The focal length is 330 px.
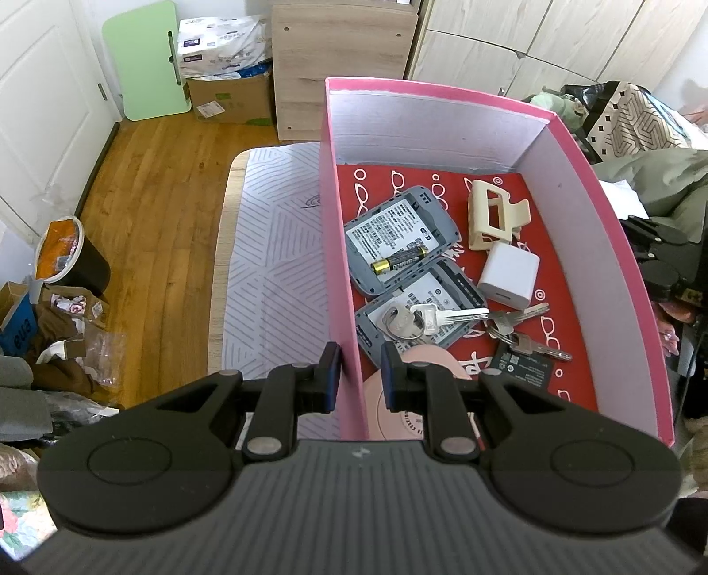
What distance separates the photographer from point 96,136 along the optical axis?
1016mm

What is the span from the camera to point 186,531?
0.035 meters

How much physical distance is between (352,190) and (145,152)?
1.348 m

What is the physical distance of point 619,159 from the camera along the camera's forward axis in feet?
1.627

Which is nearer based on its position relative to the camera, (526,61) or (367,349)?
(367,349)

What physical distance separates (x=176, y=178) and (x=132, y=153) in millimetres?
339

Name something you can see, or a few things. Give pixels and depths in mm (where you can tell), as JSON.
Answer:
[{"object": "pink round disc", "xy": [386, 425], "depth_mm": 158}, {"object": "bin", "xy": [66, 256]}, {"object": "wooden cabinet", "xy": [340, 66], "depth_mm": 926}, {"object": "battery", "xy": [400, 261], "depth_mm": 225}, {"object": "pink box", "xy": [340, 248]}, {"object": "white charger", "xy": [509, 276], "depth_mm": 212}]

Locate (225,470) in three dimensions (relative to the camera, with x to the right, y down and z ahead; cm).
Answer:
(-2.5, 3.7, 5.0)

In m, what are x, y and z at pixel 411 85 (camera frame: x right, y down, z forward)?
(0.037, -0.133, 0.200)

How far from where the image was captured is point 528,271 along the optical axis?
21.2 cm

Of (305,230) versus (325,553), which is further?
(305,230)

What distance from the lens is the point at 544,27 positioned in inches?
27.81

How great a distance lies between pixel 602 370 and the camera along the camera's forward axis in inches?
7.59

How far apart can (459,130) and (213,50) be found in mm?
1076

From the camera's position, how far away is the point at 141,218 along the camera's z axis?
3.280 ft

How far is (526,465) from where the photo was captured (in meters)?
0.050

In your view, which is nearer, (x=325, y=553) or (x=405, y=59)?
(x=325, y=553)

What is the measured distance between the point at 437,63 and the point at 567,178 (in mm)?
928
